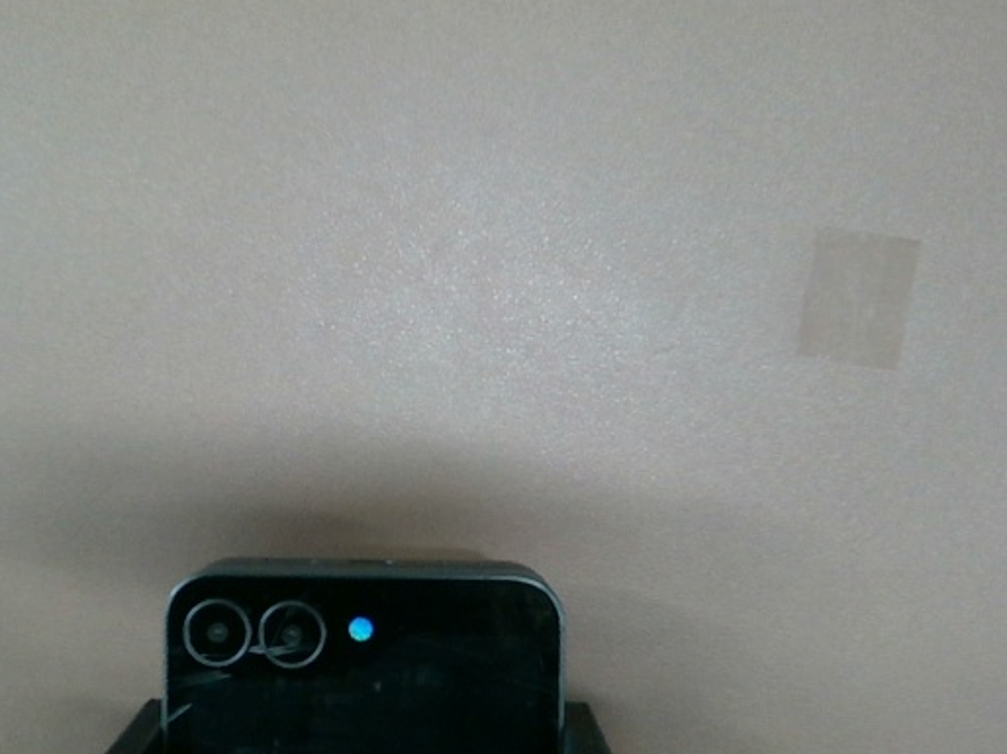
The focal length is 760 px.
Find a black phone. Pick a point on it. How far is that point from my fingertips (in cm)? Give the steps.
Where the fingertips would meet: at (368, 730), depth ≈ 16.4 cm
Black phone: at (363, 709), depth ≈ 13.2 cm
Ahead = object depth - fingertip depth = 13.2 - 16.4 = -3.2 cm
Right of the fingertips ≈ 0.1 cm
Down from the fingertips ≈ -1.6 cm
Total distance = sqrt(ahead^2 + right^2 + down^2) = sqrt((-3.2)^2 + 0.1^2 + (-1.6)^2) = 3.6 cm
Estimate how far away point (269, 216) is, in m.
0.174
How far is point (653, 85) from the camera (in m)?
0.170
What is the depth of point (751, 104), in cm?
16.9
